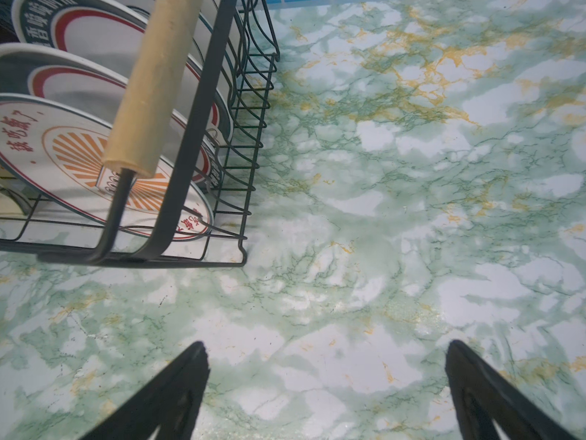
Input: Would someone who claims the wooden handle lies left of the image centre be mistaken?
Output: no
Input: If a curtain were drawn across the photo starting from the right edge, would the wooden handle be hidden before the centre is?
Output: no
